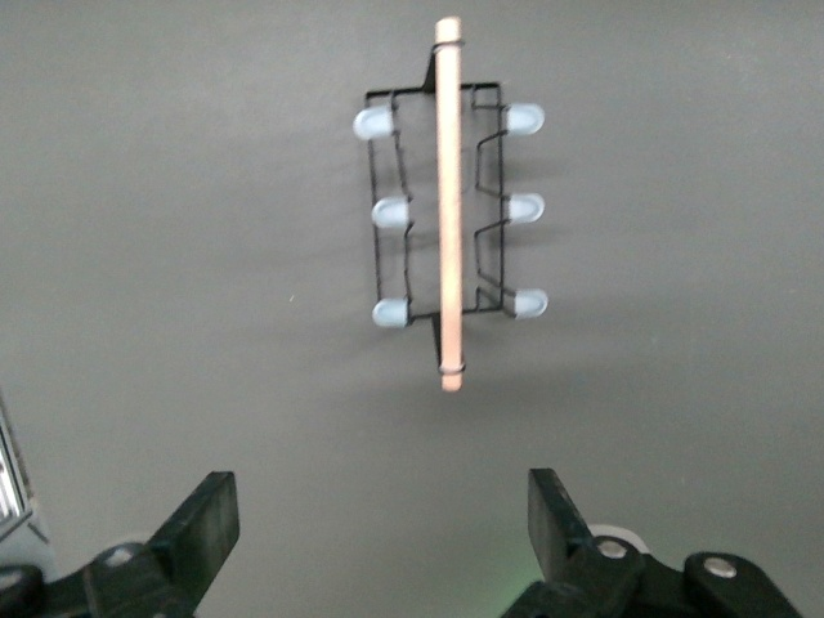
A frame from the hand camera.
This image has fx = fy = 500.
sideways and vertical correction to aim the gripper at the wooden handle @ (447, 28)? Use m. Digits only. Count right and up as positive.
(+0.030, +0.229)
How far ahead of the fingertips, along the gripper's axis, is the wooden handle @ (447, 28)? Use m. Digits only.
0.170
